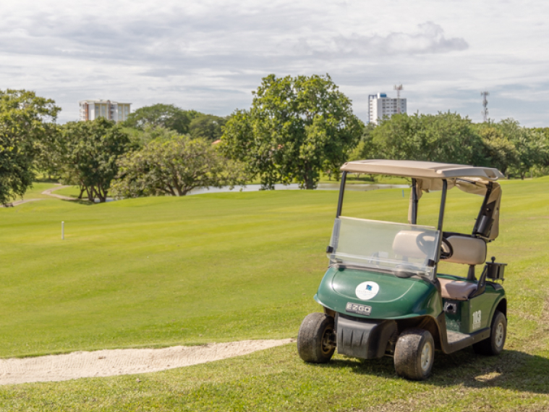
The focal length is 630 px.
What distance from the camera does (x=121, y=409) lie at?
6.15m

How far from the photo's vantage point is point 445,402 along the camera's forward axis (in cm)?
683

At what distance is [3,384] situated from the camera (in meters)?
7.65

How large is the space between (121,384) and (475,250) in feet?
16.3

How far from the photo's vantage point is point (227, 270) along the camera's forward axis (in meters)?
16.2

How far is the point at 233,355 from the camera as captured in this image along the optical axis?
944 cm

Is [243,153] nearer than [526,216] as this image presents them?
No

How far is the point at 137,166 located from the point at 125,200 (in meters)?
15.2

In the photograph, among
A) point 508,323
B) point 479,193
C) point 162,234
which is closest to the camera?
point 479,193

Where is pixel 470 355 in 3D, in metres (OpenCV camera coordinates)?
(2.64, 2.02, 8.94)

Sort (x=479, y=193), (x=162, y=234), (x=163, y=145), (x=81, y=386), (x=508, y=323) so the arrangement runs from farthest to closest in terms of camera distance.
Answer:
(x=163, y=145) > (x=162, y=234) > (x=508, y=323) > (x=479, y=193) > (x=81, y=386)

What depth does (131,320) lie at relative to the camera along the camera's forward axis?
11.9 m

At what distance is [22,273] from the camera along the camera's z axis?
50.4 ft

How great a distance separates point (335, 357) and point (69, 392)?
347 centimetres

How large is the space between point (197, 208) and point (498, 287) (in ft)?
83.0

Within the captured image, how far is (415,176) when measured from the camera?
787cm

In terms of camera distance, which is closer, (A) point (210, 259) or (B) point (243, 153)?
(A) point (210, 259)

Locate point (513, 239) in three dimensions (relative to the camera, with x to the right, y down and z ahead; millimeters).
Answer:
(7599, 1051, 21100)

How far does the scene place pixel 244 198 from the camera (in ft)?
130

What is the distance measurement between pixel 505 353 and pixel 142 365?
511cm

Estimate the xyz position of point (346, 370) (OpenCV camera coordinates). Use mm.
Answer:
(842, 1952, 7708)

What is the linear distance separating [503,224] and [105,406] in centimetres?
2115
